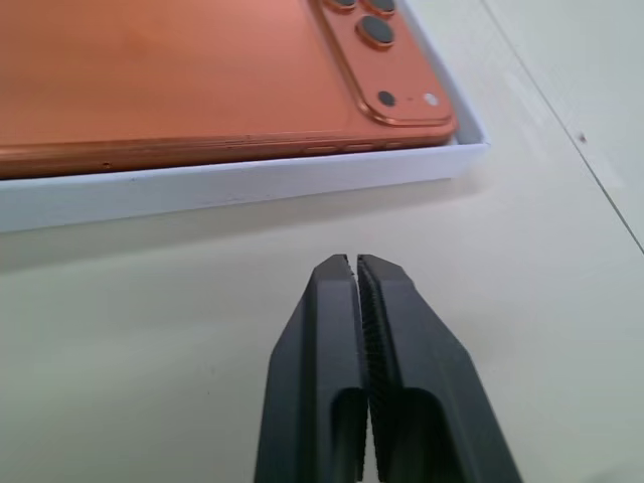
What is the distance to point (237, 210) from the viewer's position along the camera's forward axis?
0.409 ft

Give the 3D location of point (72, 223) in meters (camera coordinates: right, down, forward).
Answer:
(-0.066, -0.005, 0.106)

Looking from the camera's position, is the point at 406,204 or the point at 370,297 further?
the point at 406,204

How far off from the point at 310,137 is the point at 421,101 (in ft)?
0.17

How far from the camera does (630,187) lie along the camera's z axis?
217 millimetres

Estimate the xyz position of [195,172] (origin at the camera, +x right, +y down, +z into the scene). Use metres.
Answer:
(-0.033, -0.019, 0.109)

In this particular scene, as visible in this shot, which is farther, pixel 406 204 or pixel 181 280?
pixel 406 204

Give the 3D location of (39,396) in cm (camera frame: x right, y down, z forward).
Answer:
(-6.1, 3.4, 8.6)

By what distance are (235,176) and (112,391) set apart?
0.210 feet

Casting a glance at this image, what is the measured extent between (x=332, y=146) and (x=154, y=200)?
0.06m

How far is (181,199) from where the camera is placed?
11.7cm

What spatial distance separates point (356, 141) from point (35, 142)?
0.301 ft

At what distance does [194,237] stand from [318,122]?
5.5 cm

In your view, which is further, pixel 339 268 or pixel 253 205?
pixel 253 205

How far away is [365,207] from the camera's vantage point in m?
0.14

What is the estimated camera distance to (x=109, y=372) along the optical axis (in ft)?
0.30

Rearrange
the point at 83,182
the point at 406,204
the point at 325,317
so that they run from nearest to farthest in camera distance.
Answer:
1. the point at 325,317
2. the point at 83,182
3. the point at 406,204

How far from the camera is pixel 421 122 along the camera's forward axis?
0.15 meters

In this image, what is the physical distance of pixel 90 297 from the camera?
0.10 m

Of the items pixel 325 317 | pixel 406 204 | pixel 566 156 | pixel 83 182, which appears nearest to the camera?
pixel 325 317

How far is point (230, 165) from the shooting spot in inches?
4.47

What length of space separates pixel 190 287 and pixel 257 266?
2.0cm

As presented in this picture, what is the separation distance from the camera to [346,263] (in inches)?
3.72
